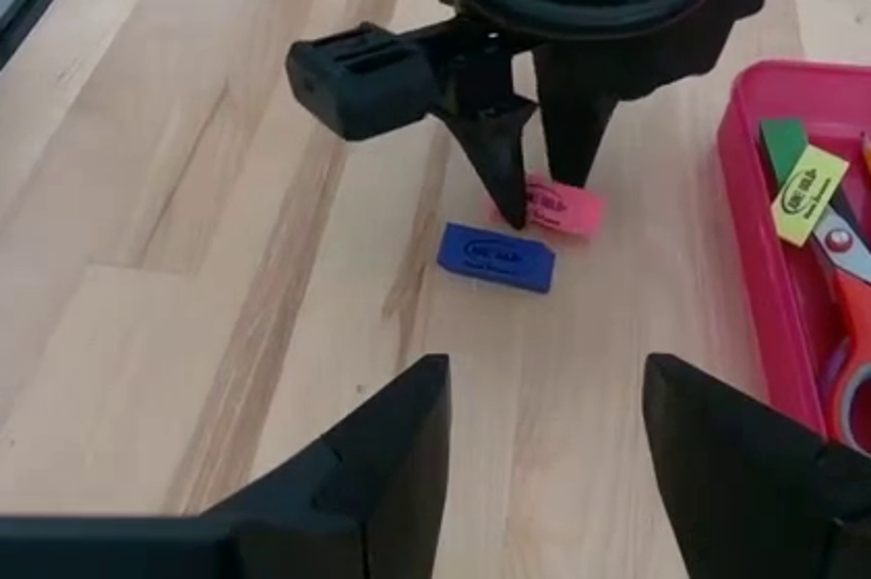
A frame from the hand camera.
Query: Suppose this photo were printed on window glass so it reads correctly from indoors. Seen from outdoors, is the yellow eraser at pixel [812, 185] to the left or right of the pink eraser at pixel [563, 205]?
Result: left
Query: If we want the pink eraser at pixel [563, 205] and the yellow eraser at pixel [812, 185] less likely to touch, which way should the pink eraser at pixel [563, 205] be nudged sideways in the picture, left or right?
Result: left
Query: If grasping right here misses the green eraser at pixel [783, 129], was the gripper too far to the left or right in the camera view?
Result: left
